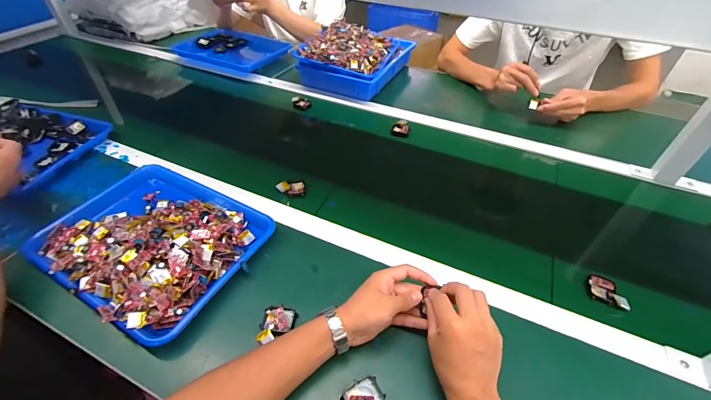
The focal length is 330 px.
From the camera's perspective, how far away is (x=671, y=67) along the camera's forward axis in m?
2.034

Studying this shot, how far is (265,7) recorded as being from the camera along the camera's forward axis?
3.256ft

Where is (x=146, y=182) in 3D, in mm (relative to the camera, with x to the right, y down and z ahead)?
(-404, -34, 647)

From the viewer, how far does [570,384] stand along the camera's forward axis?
0.437m

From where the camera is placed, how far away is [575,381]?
0.440 meters

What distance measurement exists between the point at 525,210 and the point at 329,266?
2.408ft

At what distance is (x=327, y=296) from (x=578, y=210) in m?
0.809

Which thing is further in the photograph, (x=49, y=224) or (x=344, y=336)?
(x=49, y=224)

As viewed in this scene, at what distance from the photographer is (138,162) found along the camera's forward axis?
28.34 inches

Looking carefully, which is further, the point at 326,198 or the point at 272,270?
the point at 326,198

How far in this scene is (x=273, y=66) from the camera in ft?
3.427

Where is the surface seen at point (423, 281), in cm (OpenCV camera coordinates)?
(9.2, 10.9, 44.9)

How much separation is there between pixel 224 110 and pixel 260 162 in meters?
0.653

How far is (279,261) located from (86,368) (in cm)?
55.7

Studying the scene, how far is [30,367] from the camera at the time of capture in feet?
2.014

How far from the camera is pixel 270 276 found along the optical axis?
1.678 ft

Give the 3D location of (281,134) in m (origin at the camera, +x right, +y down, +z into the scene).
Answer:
(-0.293, -0.258, 1.326)

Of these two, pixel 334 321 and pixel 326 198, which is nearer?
pixel 334 321

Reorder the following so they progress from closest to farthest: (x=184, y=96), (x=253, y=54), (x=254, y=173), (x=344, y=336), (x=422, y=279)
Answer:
(x=344, y=336), (x=422, y=279), (x=254, y=173), (x=253, y=54), (x=184, y=96)

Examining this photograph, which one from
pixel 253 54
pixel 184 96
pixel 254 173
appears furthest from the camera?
pixel 184 96

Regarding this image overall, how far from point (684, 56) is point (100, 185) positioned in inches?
112.95

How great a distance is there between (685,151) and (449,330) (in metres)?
0.626

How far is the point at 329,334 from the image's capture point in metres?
0.399
